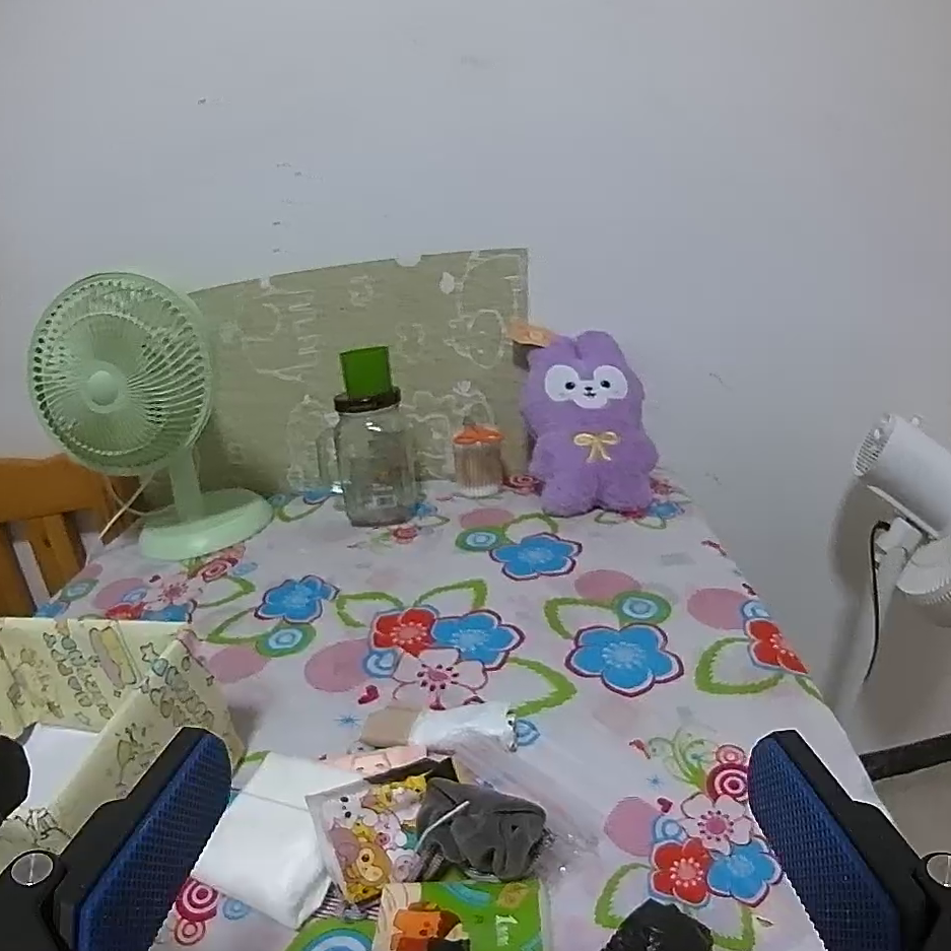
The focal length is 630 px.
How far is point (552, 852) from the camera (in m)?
0.28
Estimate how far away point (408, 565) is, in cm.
58.2
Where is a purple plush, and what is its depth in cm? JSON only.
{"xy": [585, 399], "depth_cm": 64.9}
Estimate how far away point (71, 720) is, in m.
0.35
